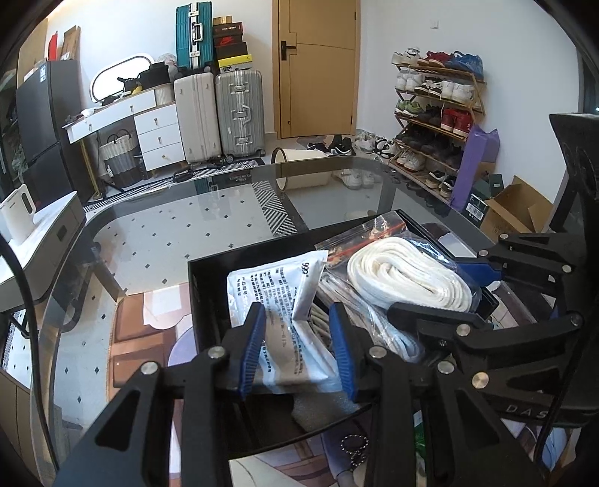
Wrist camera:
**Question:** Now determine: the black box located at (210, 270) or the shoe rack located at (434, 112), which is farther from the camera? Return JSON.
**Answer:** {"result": "shoe rack"}

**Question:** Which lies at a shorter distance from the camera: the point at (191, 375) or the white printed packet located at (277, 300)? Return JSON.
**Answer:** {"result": "point at (191, 375)"}

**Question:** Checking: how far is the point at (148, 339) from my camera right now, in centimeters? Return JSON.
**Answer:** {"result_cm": 16.4}

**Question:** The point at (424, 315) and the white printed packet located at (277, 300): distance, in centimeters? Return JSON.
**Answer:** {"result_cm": 7.9}

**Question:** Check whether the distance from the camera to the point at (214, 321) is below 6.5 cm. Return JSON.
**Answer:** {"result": false}

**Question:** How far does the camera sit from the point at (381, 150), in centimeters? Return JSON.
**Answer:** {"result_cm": 175.0}

